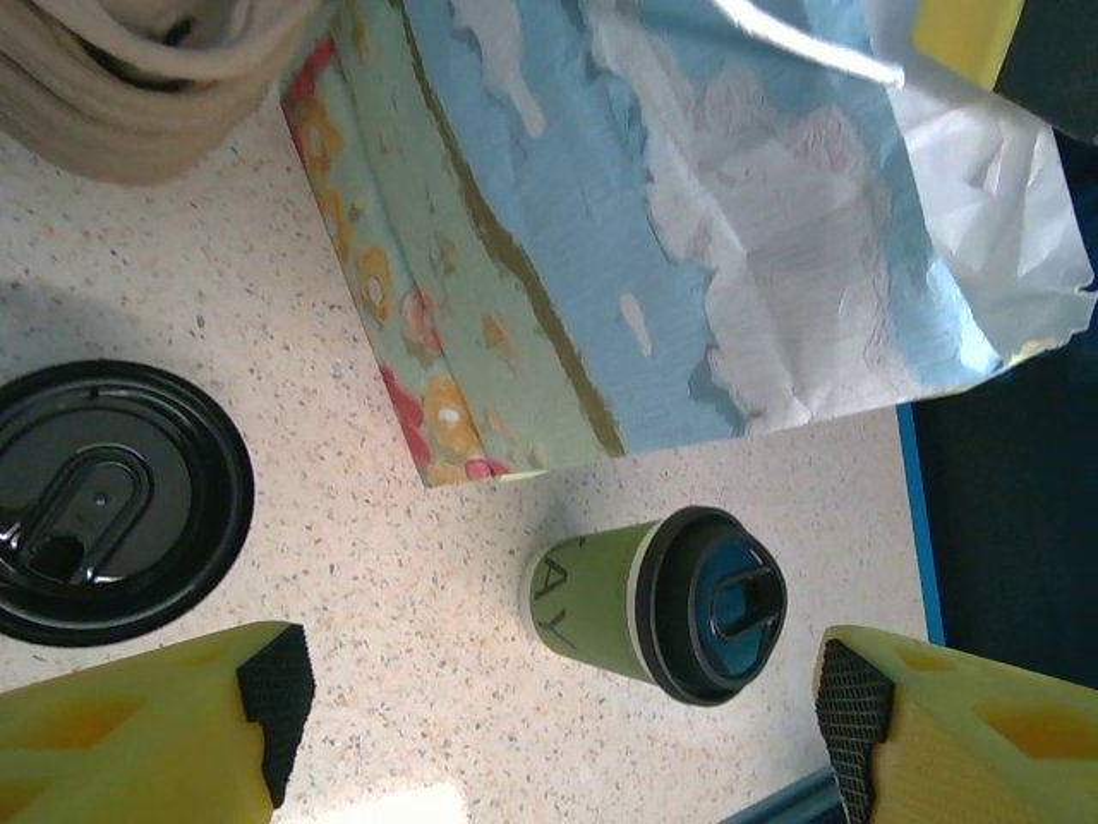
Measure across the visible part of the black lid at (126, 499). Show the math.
Physical size ≈ 8.8 cm
Edge pixels: (126, 363), (126, 637)
Apparent size = 637 - 363 = 274 px
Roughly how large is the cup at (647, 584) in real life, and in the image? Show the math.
Physical size ≈ 12.1 cm
Edge pixels: (552, 548), (777, 635)
Apparent size = √((777 - 552)² + (635 - 548)²) = 241 px
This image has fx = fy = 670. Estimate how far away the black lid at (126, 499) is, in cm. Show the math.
Distance from the camera = focal length · physical size / apparent size = 670 · 8.8 / 274 = 21.5 cm
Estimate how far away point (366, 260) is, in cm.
31.8
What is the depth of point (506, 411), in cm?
27.7
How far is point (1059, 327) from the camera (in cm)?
19.4
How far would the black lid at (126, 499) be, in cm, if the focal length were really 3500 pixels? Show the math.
Distance from the camera = focal length · physical size / apparent size = 3500 · 8.8 / 274 = 112.4 cm
